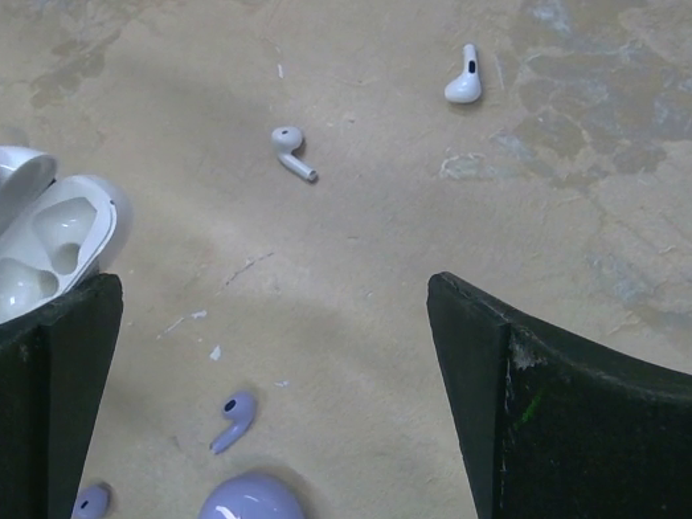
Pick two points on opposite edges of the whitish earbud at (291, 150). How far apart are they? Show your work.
Real size ≈ 2.8 cm
Opposite edges: (283, 127), (302, 178)
Apparent size = sqrt((302 - 283)^2 + (178 - 127)^2) = 54 px
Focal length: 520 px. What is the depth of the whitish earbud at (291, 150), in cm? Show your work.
Depth = focal length * real size / apparent size = 520 * 2.8 / 54 = 27.0 cm
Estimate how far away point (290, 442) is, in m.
0.239
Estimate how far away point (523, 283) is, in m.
0.226
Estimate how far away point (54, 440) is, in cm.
10.6
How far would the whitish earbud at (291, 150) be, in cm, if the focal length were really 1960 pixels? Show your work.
Depth = focal length * real size / apparent size = 1960 * 2.8 / 54 = 101.6 cm
